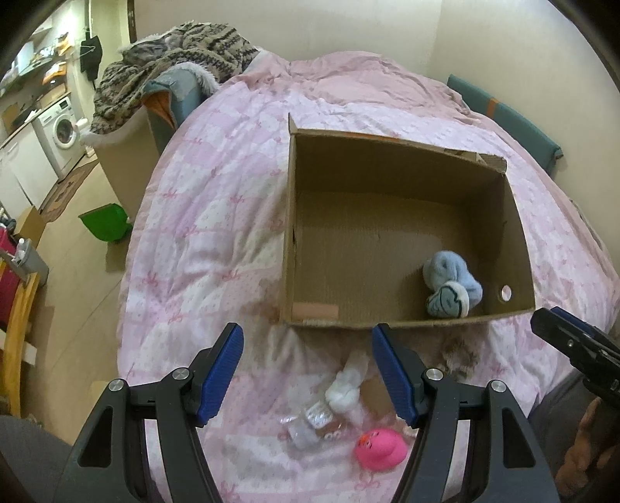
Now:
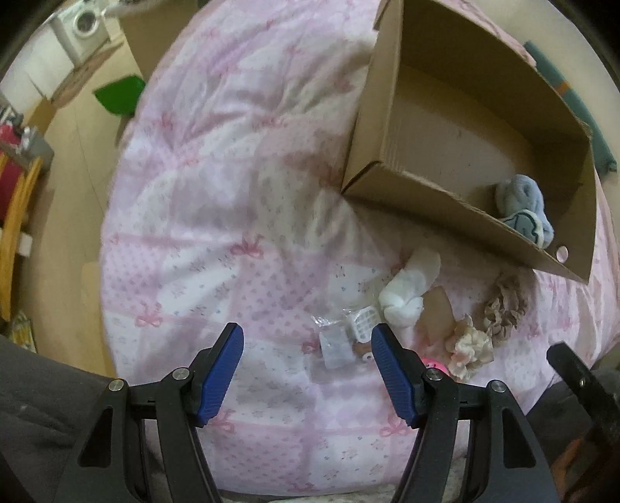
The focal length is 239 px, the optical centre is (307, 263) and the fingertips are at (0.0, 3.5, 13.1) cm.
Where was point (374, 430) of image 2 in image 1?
[348, 487]
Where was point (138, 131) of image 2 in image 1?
[132, 288]
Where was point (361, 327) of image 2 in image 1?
[315, 418]
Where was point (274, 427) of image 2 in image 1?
[269, 494]
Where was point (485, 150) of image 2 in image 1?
[407, 239]
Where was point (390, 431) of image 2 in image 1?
[363, 486]
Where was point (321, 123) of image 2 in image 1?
[264, 271]
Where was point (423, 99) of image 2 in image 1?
[339, 220]
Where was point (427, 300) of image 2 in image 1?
[368, 387]
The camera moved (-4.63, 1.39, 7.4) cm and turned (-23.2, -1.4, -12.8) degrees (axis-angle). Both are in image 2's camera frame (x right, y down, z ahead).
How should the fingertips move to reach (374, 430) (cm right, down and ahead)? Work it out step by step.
In image 1: (348, 487)
Lens distortion: too large to triangulate
Depth ≈ 14.1 cm
Right of the camera ≈ 5.0 cm
Down from the camera ≈ 12.5 cm
From the fingertips = (right, down, depth) - fingertips = (5.0, 12.5, 14.1) - (0.0, 3.5, 13.1) = (5.0, 9.0, 1.0) cm
Is that point where the fingertips would close? no
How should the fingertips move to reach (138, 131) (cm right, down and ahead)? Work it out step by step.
In image 1: (132, 288)
Lens distortion: too large to triangulate
Depth ≈ 16.9 cm
Right of the camera ≈ -17.0 cm
Down from the camera ≈ -13.3 cm
From the fingertips = (right, down, depth) - fingertips = (-17.0, -13.3, 16.9) - (0.0, 3.5, 13.1) = (-17.0, -16.8, 3.8) cm
Is that point where the fingertips would close? no
